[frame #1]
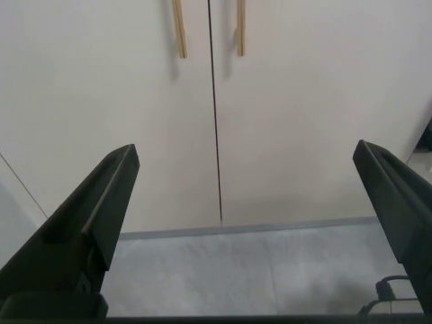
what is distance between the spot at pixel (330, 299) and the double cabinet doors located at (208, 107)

They're about 527 millimetres apart.

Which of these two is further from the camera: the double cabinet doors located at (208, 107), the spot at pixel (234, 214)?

The spot at pixel (234, 214) is deeper.

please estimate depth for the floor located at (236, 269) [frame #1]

Depth: 721 millimetres.

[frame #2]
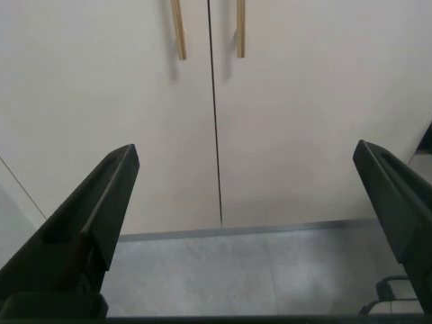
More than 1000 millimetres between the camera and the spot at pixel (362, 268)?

no

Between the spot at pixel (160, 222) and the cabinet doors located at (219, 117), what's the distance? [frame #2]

It comes to 308 millimetres.

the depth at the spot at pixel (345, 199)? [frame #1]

About 657 millimetres from the camera.

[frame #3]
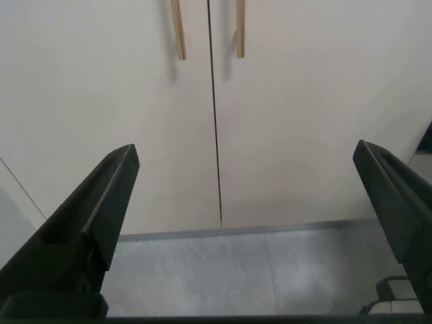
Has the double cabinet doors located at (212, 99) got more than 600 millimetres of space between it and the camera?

no

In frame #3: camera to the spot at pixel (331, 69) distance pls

435 millimetres or so.

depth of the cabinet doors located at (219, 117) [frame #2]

Depth: 480 millimetres.

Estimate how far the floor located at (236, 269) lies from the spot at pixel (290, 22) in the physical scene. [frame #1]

561 millimetres

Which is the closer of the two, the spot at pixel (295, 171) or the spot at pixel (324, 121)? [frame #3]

The closer one is the spot at pixel (324, 121).

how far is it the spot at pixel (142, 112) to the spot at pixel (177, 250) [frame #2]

Around 424 millimetres.

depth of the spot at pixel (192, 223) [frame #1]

674 millimetres or so.

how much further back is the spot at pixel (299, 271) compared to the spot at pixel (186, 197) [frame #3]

Roughly 109 millimetres.

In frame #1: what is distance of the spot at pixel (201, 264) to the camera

Roughly 730 millimetres.

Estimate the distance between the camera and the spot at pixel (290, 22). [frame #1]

Close to 393 millimetres.

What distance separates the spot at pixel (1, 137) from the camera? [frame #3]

Depth: 497 millimetres.

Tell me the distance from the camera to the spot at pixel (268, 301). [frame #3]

It's 666 millimetres away.

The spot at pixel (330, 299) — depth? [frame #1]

666 millimetres.

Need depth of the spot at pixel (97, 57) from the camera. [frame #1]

Its depth is about 405 millimetres.

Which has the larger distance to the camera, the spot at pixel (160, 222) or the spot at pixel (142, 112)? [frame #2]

The more distant is the spot at pixel (160, 222).

